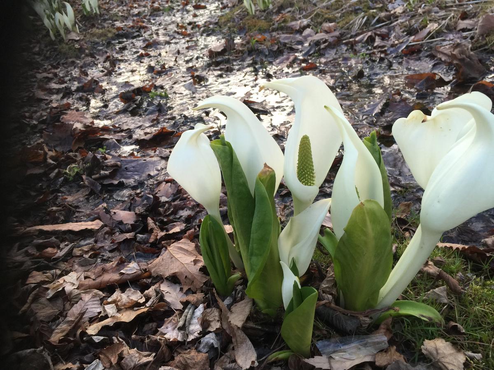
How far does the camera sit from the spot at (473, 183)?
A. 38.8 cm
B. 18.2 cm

A

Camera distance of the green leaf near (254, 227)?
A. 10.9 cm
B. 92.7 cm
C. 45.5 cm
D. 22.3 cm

C

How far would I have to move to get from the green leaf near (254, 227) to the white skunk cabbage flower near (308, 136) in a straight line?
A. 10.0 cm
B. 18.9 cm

A

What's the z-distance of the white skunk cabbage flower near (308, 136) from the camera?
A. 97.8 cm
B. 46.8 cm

B

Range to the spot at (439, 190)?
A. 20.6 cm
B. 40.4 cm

B

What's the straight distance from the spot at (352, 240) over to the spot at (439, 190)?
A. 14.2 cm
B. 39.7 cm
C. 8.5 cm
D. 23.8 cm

C

